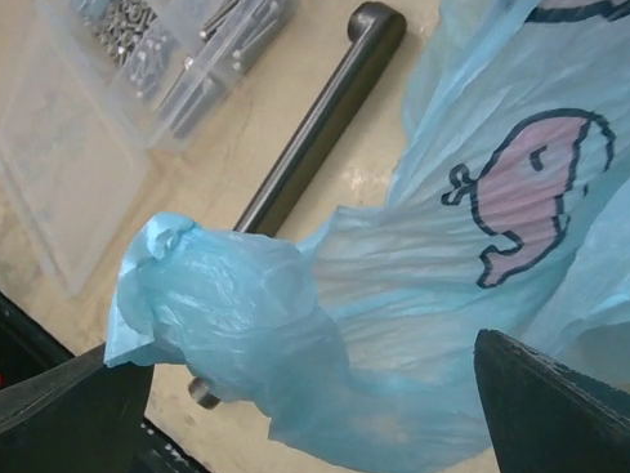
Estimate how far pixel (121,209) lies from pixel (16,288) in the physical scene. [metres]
0.136 metres
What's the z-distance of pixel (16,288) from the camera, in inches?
18.0 inches
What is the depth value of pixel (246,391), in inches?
4.5 inches
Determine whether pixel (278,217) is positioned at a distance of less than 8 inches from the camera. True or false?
False
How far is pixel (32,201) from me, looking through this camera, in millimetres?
458 millimetres
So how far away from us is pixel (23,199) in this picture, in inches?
18.3 inches
